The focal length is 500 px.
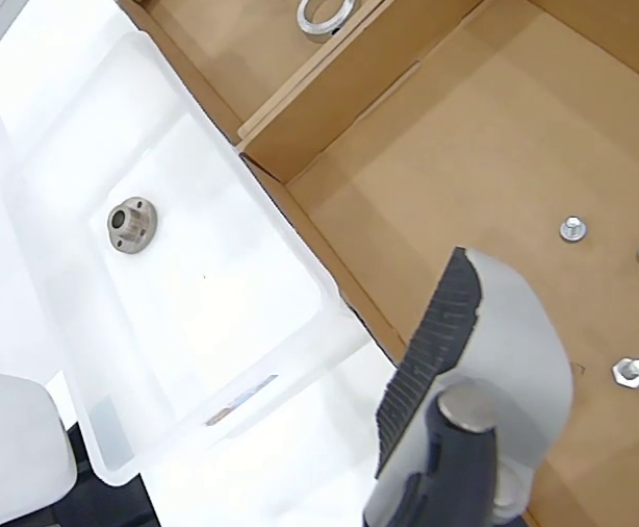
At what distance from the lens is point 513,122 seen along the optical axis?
0.34m

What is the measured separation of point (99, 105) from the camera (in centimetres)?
41.2

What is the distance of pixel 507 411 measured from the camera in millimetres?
83

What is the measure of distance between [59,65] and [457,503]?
67.4cm

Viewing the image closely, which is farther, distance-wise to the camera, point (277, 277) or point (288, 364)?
point (277, 277)

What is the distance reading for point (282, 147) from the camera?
1.201 feet

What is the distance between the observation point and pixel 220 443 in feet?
1.24

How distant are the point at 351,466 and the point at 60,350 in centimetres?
22.1

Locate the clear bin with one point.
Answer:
[19, 187]

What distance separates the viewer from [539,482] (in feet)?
0.96

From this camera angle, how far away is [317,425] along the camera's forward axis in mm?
351

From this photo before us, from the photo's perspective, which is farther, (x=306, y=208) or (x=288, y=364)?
(x=306, y=208)

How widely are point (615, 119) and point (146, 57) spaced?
1.114 ft

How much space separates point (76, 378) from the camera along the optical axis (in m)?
0.33

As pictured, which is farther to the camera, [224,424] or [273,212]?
[224,424]

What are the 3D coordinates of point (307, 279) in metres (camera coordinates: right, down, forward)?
(-0.013, 0.012, 0.374)

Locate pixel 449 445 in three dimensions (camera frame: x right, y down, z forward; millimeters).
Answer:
(18, 26, 76)

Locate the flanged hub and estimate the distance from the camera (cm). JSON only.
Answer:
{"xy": [130, 227], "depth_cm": 43.3}

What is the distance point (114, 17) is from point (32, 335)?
1335mm
